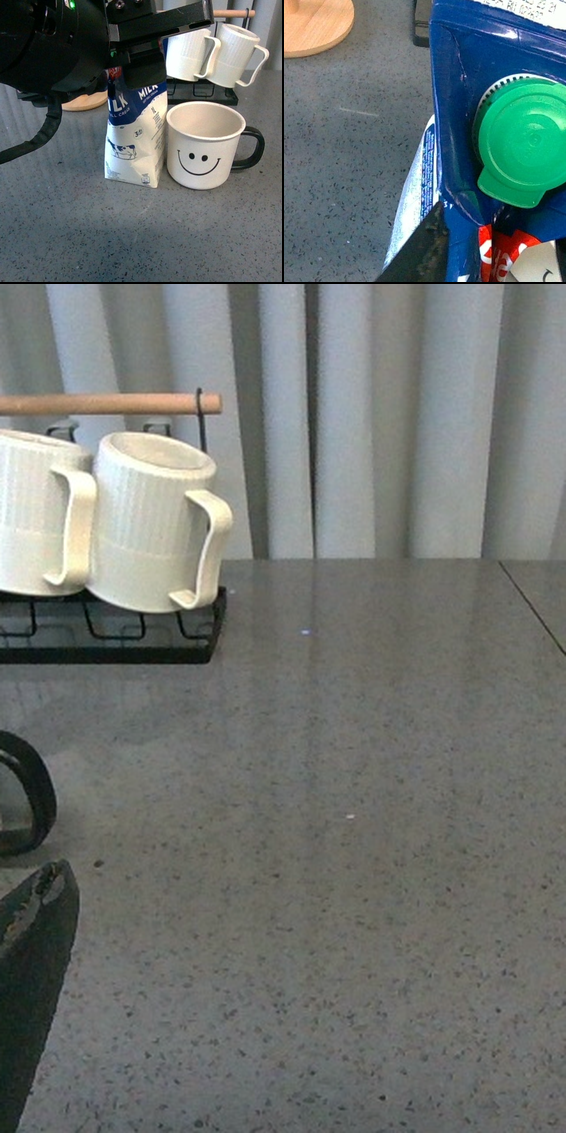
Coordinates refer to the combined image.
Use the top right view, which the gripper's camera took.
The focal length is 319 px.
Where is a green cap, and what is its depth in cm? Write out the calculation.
Position in the image: (533, 140)
Endpoints: (529, 79), (537, 204)
Apparent size = sqrt((537 - 529)**2 + (204 - 79)**2) = 125 px
Real size ~ 3.2 cm
Distance from the camera = focal length * real size / apparent size = 319 * 3.2 / 125 = 8.2 cm
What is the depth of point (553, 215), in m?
0.08
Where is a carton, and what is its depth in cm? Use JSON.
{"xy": [530, 69], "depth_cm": 8.2}
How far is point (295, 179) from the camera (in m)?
0.25
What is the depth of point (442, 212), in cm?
8.7
